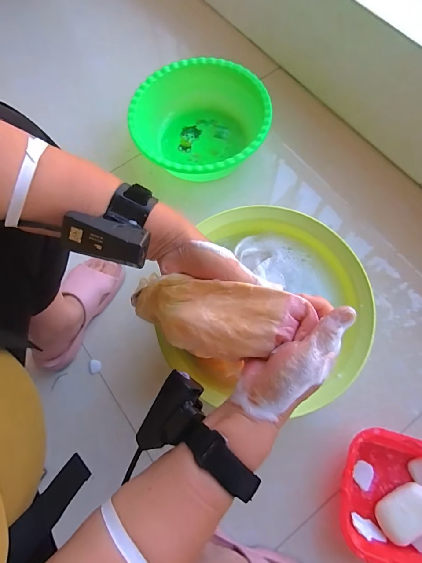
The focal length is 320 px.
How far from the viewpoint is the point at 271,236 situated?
590 millimetres

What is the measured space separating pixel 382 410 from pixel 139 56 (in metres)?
1.365

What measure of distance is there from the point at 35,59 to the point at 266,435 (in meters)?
1.575

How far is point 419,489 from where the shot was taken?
51.5 centimetres

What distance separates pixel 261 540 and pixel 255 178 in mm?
1099

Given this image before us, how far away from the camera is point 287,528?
1.753ft

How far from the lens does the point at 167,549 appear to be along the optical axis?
0.756 ft

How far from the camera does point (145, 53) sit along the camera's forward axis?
1158 mm

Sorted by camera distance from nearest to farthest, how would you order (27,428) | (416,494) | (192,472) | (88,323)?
(192,472), (27,428), (416,494), (88,323)

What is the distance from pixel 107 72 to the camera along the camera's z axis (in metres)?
1.255

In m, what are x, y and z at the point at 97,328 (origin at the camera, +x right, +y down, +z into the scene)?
(-0.236, 0.097, 0.662)

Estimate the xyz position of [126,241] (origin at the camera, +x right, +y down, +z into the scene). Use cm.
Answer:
(-6.7, -3.2, 24.9)

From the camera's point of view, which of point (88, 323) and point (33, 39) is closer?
point (88, 323)

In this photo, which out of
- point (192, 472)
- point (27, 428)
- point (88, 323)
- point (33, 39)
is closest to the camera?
point (192, 472)

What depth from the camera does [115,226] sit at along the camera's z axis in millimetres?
261

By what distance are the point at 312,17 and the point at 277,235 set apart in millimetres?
541

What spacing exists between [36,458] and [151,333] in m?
0.379

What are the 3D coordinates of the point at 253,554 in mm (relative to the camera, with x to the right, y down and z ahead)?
(67, 430, 509)

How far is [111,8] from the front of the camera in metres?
1.070

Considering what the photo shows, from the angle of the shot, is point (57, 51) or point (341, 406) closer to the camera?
point (341, 406)

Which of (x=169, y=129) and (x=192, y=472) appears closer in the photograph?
(x=192, y=472)

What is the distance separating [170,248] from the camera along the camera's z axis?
1.021ft

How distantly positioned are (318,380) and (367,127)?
739mm
